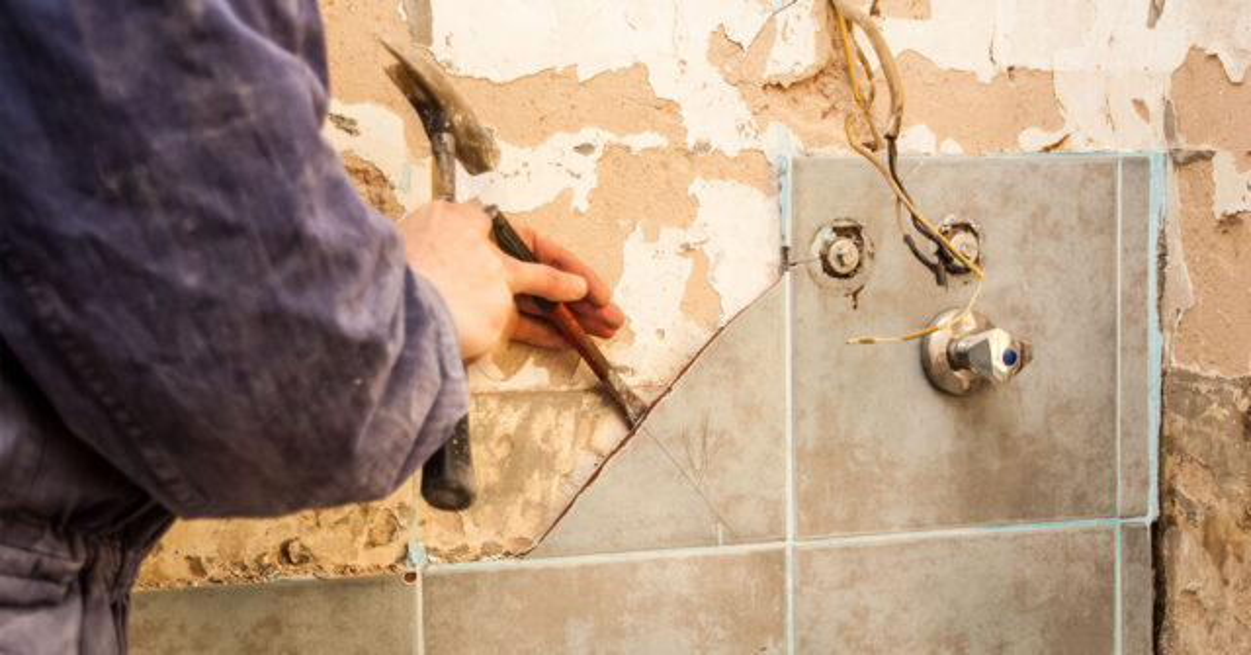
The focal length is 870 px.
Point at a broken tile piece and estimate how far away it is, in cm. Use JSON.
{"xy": [698, 454], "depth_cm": 63.4}
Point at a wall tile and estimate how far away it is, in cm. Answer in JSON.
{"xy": [886, 386], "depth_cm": 65.6}
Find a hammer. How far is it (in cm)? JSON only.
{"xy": [481, 157], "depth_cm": 57.5}
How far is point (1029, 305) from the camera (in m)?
0.673
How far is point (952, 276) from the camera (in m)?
0.661
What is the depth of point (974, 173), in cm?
65.8
